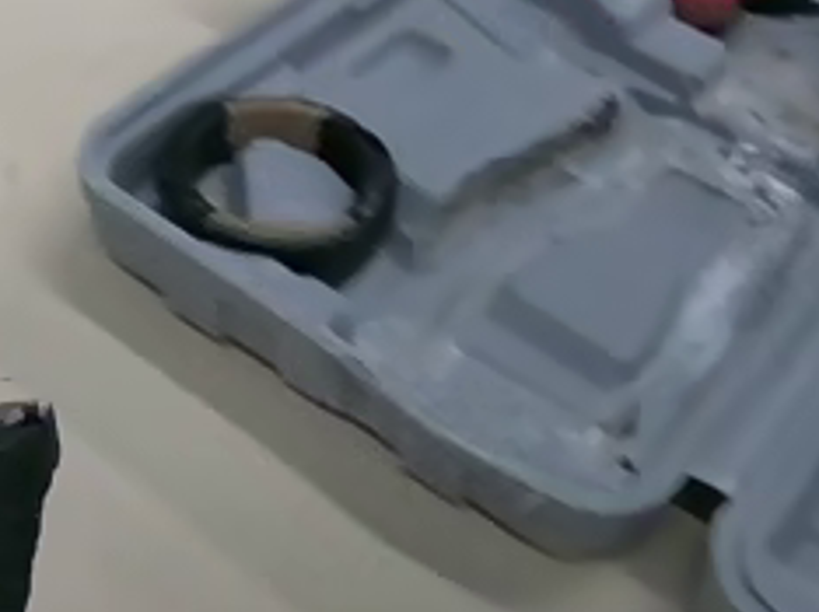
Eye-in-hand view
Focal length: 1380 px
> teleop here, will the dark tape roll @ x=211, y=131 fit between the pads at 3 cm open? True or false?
false
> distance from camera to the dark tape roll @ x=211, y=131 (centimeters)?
25.3 cm
